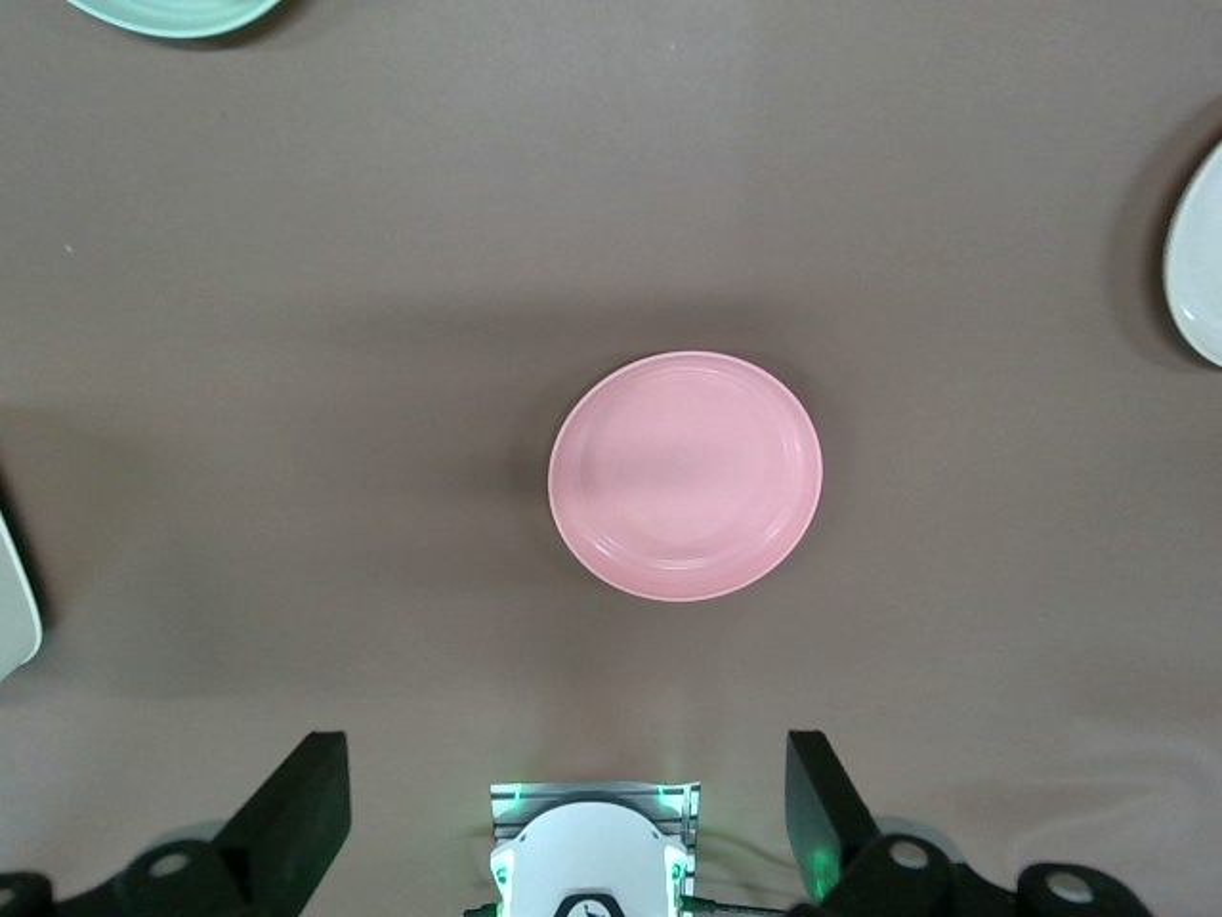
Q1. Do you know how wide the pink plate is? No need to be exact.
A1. Roughly 20 cm

